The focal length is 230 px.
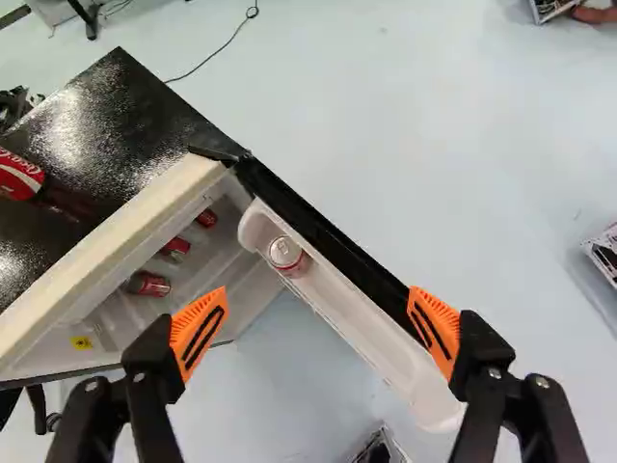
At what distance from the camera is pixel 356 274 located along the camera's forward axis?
0.908ft

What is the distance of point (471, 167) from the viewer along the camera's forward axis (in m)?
1.197

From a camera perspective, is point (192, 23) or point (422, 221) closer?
point (422, 221)

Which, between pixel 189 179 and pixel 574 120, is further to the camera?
pixel 574 120

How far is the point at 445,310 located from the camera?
142 mm

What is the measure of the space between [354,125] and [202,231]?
1074mm

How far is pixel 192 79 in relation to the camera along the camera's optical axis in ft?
5.250

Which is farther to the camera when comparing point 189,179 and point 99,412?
point 189,179

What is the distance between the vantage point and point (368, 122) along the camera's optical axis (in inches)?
52.87

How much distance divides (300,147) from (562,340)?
1.515m

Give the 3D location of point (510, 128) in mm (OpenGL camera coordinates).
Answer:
(1076, 629, -1256)

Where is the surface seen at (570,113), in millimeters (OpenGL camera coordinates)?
(1459, 741, -1263)

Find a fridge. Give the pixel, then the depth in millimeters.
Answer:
[111,121], 368 millimeters

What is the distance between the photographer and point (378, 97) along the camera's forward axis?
139.8 centimetres

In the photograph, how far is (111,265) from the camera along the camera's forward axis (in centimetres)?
29.4

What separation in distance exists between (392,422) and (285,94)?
181.3cm

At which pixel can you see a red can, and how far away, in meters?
[288,256], 0.342 meters

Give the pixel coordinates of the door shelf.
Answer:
[352,313]

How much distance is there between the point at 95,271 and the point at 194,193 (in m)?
0.154

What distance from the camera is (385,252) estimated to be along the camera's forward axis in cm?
107.5
